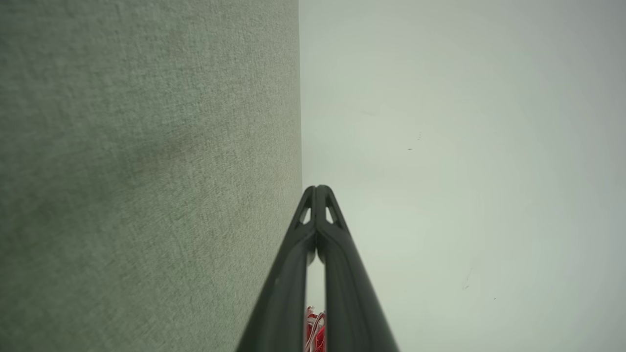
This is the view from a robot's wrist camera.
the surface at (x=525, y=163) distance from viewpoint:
0.37 m
